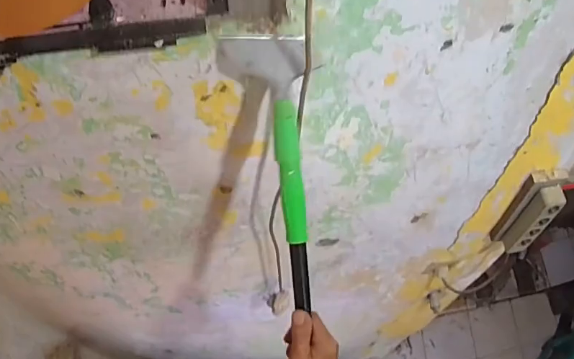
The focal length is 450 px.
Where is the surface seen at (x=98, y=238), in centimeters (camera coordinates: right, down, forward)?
(-34.8, 11.8, 77.8)

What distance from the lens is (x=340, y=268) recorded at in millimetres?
990

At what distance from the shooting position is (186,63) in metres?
0.471

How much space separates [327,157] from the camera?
2.122ft

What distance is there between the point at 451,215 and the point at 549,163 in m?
0.225

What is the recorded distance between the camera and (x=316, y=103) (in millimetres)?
554

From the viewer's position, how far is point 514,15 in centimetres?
46.8

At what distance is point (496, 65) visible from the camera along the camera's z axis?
0.533 m

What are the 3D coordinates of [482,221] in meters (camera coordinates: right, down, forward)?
(0.424, 0.100, 0.894)

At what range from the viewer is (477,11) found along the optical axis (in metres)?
0.459

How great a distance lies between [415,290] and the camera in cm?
119.2

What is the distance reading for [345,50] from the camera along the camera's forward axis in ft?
1.604

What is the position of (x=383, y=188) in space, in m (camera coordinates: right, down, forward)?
(0.162, 0.018, 0.740)
